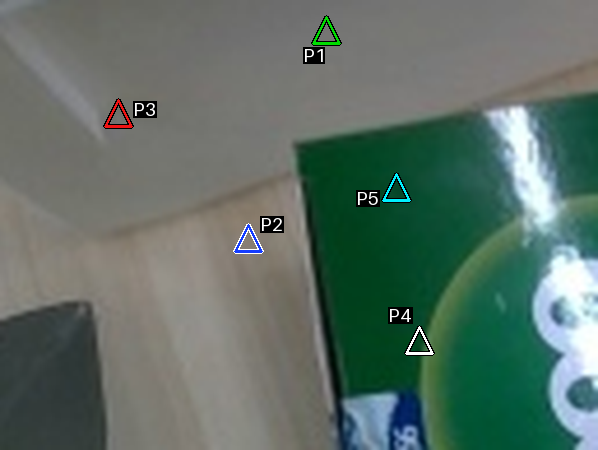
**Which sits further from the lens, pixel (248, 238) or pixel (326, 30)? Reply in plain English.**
The farther one is pixel (248, 238).

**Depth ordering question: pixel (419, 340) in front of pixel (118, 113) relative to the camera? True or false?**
true

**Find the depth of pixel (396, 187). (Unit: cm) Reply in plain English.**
I'd say 14.2 cm.

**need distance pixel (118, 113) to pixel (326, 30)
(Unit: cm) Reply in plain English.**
Straight line: 3.4 cm.

